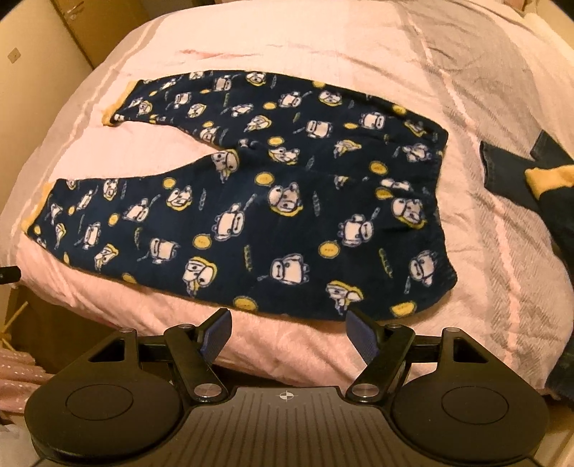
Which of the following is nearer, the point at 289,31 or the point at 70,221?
the point at 70,221

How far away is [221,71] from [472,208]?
0.66 meters

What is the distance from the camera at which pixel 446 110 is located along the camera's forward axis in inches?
18.23

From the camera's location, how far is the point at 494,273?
1.078 feet

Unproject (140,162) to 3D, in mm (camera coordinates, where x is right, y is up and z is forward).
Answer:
(-303, 184, 520)

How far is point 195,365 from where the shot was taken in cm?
6.8

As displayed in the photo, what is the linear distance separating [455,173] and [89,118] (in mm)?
1014

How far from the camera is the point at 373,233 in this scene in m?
0.37

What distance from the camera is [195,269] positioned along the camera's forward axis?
38.7 centimetres

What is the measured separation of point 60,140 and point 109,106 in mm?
223

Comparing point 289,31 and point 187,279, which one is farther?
point 289,31

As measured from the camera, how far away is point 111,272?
0.40 metres

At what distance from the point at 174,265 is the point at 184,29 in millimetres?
1005

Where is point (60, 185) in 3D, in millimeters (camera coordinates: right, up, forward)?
(-553, 154, 512)

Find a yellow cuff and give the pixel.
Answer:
[545, 180]

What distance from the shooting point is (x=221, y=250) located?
395 millimetres

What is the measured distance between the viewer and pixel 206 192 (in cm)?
44.2

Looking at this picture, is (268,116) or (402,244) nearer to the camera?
(402,244)
